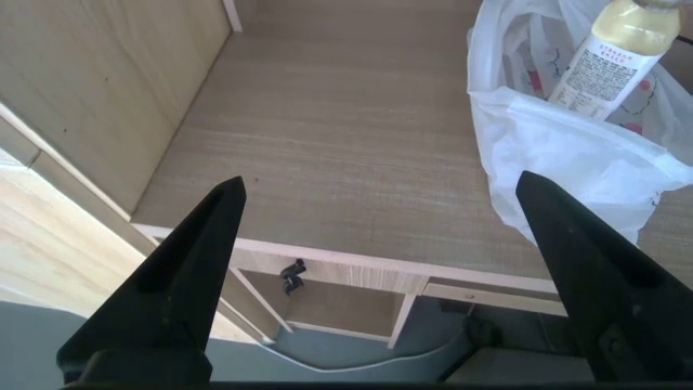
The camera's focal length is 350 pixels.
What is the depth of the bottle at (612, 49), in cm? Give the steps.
Real span: about 6.0 cm
Endpoints: (590, 35), (648, 71)
Span in pixels = sqrt((648 - 590)^2 + (71 - 35)^2) = 68 px
Depth = focal length * real span / span in pixels = 350 * 6.0 / 68 = 30.9 cm
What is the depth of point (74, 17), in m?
0.285
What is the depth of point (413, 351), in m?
0.980
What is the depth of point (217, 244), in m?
0.105
